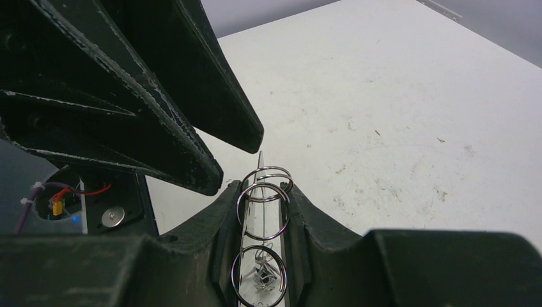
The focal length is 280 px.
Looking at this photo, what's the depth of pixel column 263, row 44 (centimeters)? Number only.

60.1

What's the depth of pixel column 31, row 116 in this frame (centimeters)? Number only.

10.3

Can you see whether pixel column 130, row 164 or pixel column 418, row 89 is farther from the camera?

pixel column 418, row 89

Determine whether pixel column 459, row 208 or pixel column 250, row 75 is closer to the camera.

pixel column 459, row 208

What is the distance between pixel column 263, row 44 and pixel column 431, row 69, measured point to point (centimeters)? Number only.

33.8

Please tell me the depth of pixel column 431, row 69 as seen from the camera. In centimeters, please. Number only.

51.5

